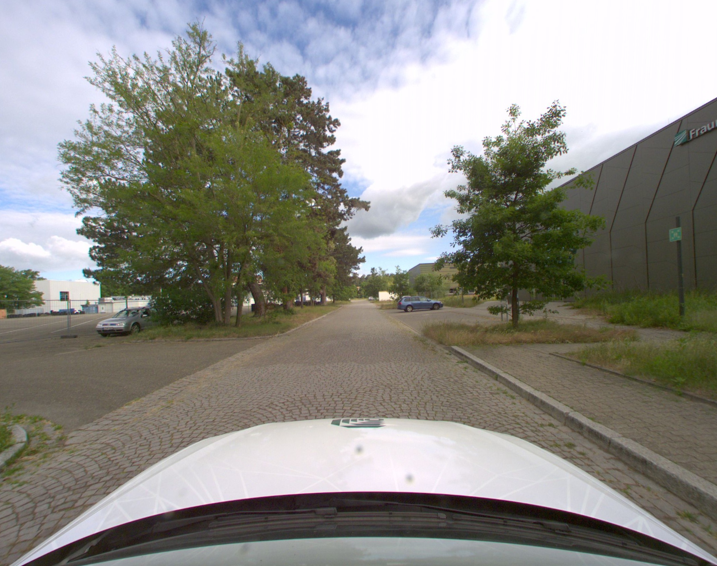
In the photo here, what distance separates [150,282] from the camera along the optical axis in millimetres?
23457

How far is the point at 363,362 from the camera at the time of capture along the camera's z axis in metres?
7.36

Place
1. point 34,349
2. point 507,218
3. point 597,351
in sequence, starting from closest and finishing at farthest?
point 597,351, point 507,218, point 34,349

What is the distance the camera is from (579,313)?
16.9m

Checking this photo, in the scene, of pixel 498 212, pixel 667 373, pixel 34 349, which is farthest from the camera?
pixel 34 349

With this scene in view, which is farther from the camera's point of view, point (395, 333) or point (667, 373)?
point (395, 333)

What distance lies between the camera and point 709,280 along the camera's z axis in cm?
1640

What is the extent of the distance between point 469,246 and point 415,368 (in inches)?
212

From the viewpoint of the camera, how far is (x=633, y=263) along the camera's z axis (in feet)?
68.8

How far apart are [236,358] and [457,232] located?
26.5ft

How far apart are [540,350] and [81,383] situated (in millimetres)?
9901

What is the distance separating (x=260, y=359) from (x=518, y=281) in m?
8.23

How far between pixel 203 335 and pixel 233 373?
7.92 metres

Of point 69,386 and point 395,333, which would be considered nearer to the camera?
point 69,386

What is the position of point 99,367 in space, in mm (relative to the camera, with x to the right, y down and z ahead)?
(-6642, 2140, 8076)

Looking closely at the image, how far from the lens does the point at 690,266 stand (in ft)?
56.8

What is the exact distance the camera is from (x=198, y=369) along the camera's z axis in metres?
7.69

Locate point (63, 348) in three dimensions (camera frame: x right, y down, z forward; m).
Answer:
(-11.82, 2.60, 12.63)

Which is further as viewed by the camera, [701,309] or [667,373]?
[701,309]

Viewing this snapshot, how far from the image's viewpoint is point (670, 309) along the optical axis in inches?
448

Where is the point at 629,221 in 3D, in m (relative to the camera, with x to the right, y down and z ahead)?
(17.52, -3.88, 21.34)

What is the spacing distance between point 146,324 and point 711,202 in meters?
28.8

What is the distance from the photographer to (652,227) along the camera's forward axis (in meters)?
19.5
